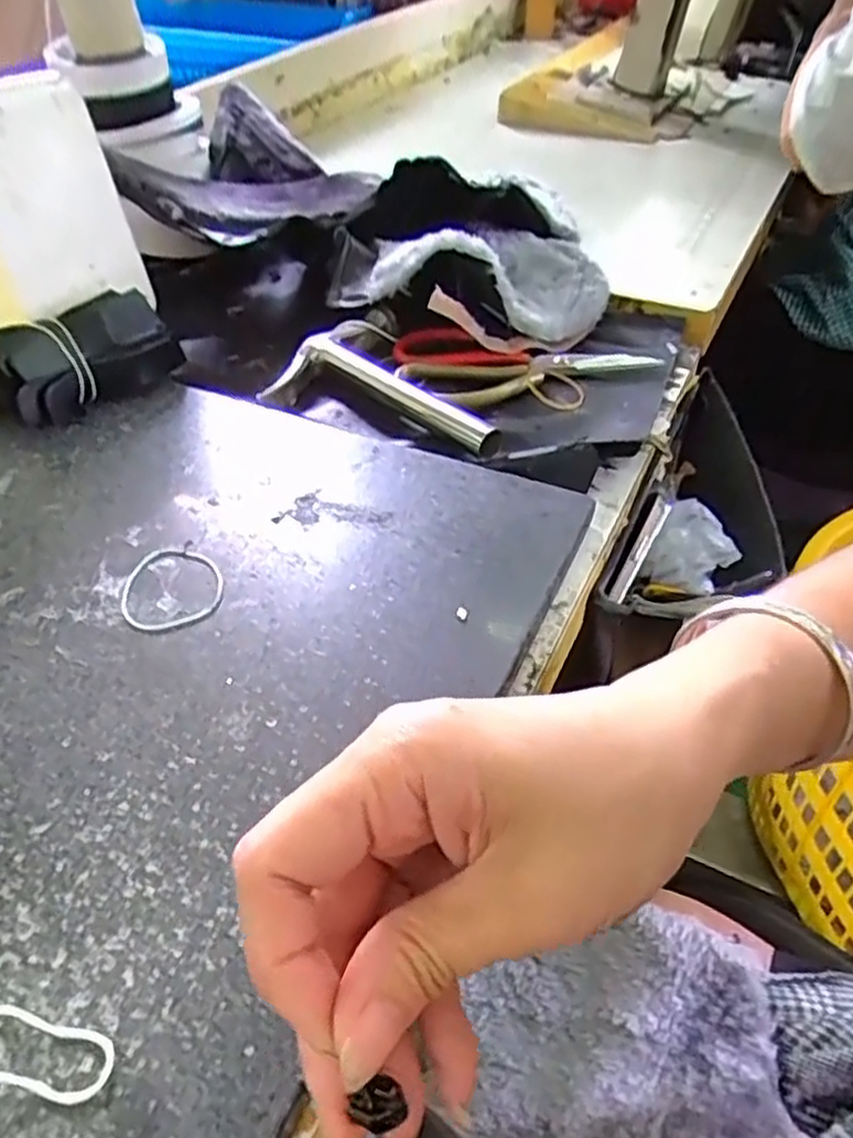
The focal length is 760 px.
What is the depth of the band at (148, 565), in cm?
37.7
